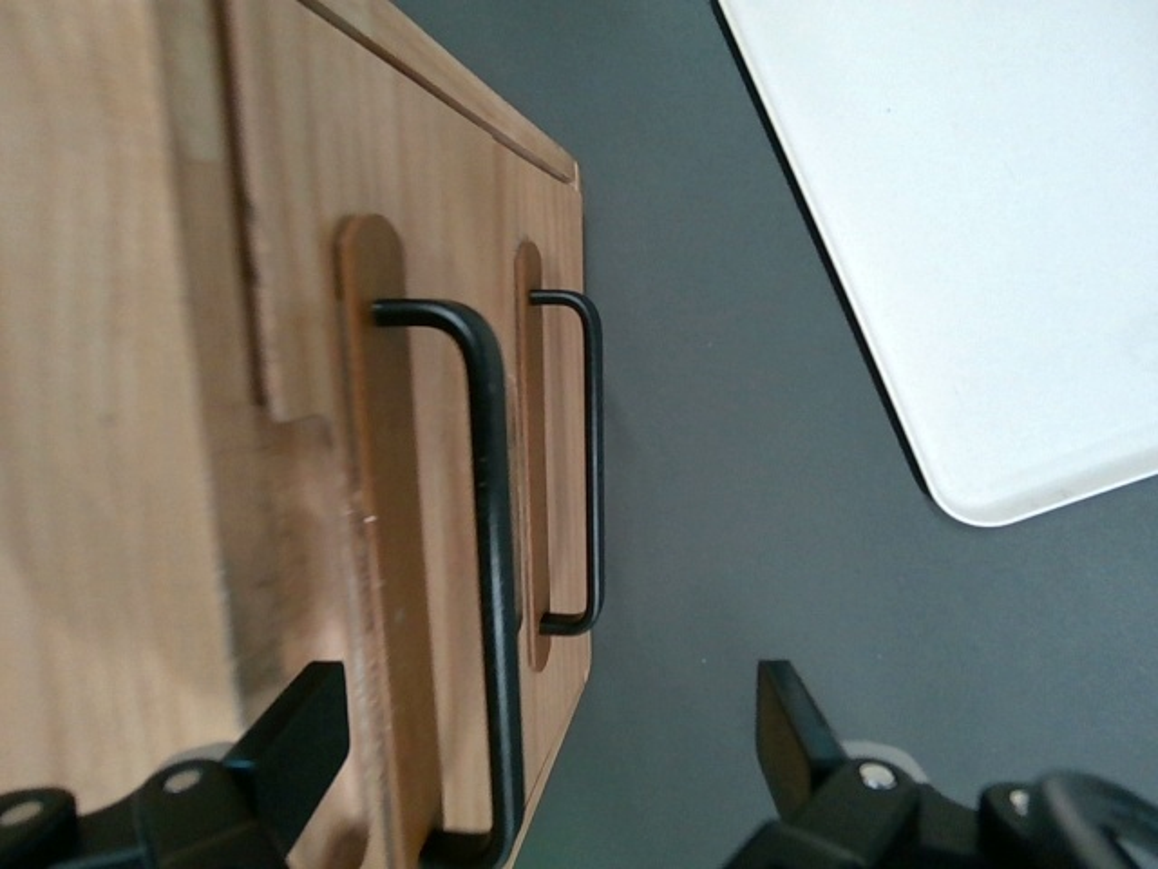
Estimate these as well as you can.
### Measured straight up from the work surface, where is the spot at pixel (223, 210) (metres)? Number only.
0.325

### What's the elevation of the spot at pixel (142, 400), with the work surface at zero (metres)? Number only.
0.338

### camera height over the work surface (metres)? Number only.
0.444

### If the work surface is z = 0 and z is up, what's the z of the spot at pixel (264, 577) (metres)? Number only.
0.326

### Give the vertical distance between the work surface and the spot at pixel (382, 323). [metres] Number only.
0.281

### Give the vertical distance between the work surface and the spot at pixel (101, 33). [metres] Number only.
0.336

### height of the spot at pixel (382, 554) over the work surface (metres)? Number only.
0.289

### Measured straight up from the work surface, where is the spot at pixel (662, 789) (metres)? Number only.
0.000

